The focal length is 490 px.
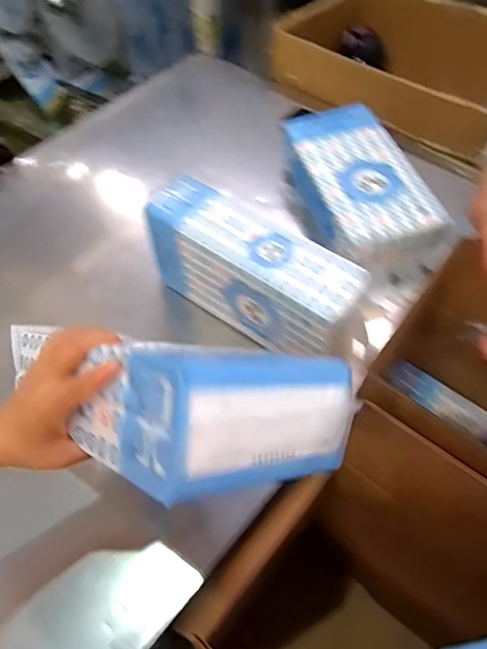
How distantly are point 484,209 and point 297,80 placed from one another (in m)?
0.70

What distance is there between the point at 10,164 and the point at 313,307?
0.77 metres

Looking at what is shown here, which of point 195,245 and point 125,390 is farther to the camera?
point 195,245

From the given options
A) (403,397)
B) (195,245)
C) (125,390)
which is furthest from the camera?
(195,245)

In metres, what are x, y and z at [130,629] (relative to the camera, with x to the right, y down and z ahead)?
(-0.123, 0.332, 0.535)

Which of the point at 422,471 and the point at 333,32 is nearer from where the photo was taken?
the point at 422,471

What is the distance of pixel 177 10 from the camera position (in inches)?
64.84

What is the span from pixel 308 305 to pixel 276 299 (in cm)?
4.1

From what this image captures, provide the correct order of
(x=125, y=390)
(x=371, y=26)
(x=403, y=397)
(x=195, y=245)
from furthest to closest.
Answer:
1. (x=371, y=26)
2. (x=195, y=245)
3. (x=403, y=397)
4. (x=125, y=390)

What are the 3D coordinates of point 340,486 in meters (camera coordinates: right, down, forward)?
(0.128, 0.214, 0.651)

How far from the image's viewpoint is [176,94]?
4.135 feet

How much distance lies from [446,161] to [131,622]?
95.1 centimetres

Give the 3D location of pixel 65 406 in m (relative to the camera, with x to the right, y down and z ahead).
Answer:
(-0.136, 0.062, 0.375)

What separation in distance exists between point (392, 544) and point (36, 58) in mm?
2719

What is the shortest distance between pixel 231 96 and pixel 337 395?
115.6cm

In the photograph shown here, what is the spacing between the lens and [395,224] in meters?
0.74

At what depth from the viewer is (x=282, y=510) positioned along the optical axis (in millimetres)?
580

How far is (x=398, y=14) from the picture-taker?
1148 millimetres

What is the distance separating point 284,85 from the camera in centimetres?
115.1

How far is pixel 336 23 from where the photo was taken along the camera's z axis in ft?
3.99

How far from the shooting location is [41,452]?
15.46 inches

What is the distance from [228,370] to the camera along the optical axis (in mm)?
314

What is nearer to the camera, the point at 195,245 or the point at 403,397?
the point at 403,397
